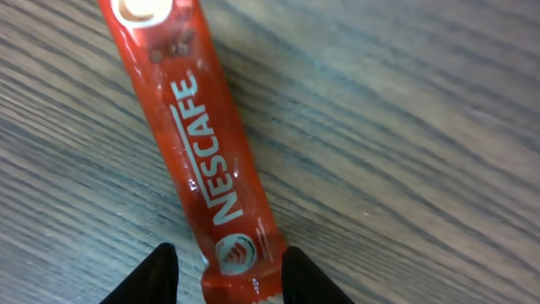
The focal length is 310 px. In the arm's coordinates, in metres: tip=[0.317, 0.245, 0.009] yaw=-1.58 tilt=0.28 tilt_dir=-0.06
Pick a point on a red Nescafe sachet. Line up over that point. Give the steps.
Red Nescafe sachet: at (197, 139)
Going straight down, the gripper lands at: (231, 256)
Error right in the picture ≈ -0.010 m
Error up in the picture ≈ 0.038 m
Picture right, in the arm's axes = (cos(yaw), sin(yaw)) = (cos(-1.58), sin(-1.58)) = (-0.009, -1.000)
Picture up, in the arm's axes = (-sin(yaw), cos(yaw)) = (1.000, -0.009)
Move = error right * picture right + error up * picture up = -0.010 * (-0.009, -1.000) + 0.038 * (1.000, -0.009) = (0.038, 0.010) m
New position = tip + move = (0.317, 0.245) + (0.038, 0.010) = (0.355, 0.255) m
Length of the move = sqrt(0.038^2 + 0.010^2) = 0.039 m
Lined up before moving (within 0.02 m)? 0.039 >= 0.02, so no
